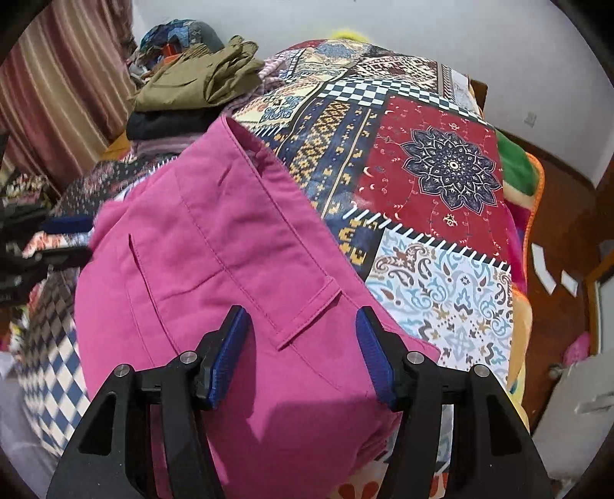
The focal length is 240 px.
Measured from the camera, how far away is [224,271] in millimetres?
125

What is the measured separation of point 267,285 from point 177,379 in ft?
0.229

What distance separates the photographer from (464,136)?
0.216m

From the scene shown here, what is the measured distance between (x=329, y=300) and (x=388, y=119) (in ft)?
0.761

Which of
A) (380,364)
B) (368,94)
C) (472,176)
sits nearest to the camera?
(380,364)

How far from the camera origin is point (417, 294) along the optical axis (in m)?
0.143

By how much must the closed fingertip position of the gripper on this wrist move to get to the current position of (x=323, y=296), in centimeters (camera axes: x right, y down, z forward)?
(1.1, -1.5, -0.7)

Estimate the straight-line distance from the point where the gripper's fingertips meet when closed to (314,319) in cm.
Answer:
1.5

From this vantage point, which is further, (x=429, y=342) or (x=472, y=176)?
(x=472, y=176)

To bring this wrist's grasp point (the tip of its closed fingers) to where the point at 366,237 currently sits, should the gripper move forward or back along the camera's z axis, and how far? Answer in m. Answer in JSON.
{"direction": "forward", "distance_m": 0.048}

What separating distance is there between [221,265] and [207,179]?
0.184 ft

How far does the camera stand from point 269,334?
4.37 inches

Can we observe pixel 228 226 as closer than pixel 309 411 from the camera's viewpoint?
No

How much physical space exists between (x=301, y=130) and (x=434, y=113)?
0.183m

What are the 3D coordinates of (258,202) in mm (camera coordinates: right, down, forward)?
(-23, -29, 130)

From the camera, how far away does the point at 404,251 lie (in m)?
0.168

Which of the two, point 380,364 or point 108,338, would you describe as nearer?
point 380,364

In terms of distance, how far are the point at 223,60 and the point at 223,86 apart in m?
0.058

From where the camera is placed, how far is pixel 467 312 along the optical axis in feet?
0.423

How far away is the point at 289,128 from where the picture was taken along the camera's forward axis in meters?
0.243

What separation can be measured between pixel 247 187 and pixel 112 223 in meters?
0.124

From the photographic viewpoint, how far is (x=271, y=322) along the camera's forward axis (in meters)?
0.114

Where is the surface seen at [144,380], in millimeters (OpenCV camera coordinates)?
(-56, 45, 62)

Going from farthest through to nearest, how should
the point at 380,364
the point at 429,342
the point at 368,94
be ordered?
the point at 368,94
the point at 429,342
the point at 380,364

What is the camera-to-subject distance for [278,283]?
0.407 ft

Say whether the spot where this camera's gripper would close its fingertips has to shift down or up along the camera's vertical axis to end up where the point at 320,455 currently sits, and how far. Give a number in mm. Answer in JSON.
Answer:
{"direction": "down", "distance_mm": 54}

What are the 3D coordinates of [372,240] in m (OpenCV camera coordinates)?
(0.055, -0.011, 0.175)
